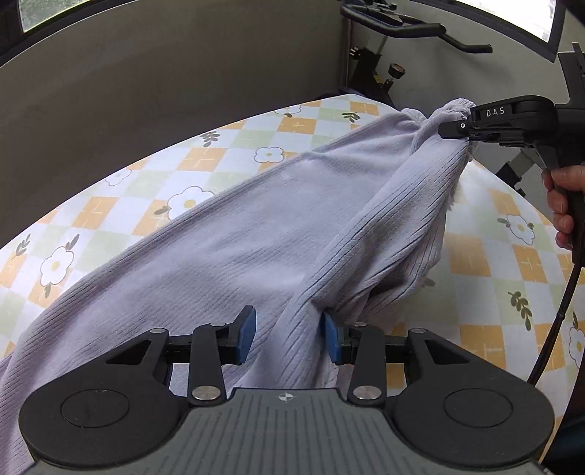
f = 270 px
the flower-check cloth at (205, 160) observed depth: 33.5 centimeters
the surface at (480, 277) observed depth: 23.1 centimeters
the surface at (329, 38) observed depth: 96.2 centimeters
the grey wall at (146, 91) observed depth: 72.7 centimeters
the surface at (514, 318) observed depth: 20.1 centimeters
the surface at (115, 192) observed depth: 30.2 centimeters
